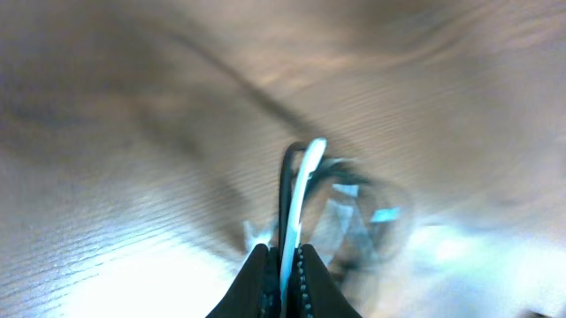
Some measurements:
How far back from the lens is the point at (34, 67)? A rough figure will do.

6 inches from the camera.

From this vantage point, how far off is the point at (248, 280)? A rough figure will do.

The point at (248, 280) sits about 3 inches away.

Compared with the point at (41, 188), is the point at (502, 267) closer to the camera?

no

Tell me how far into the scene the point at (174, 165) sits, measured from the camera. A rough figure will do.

Estimated at 7 inches.

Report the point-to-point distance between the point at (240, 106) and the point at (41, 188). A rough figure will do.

Approximately 5 inches.

